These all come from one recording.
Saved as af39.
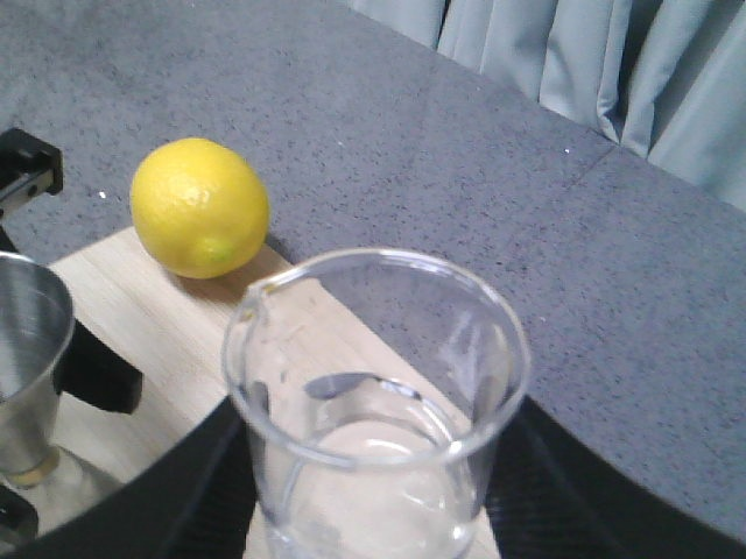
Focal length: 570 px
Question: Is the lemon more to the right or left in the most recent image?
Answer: Left.

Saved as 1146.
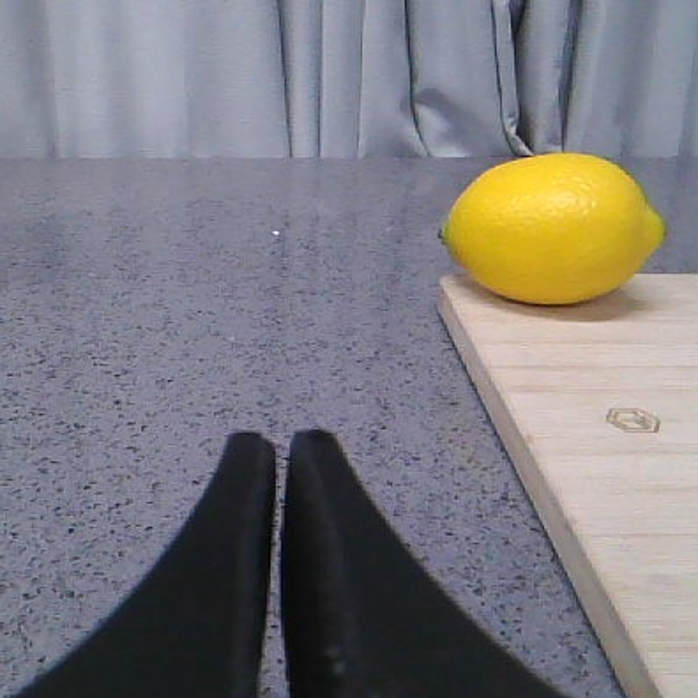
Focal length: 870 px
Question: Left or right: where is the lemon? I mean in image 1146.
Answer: Right.

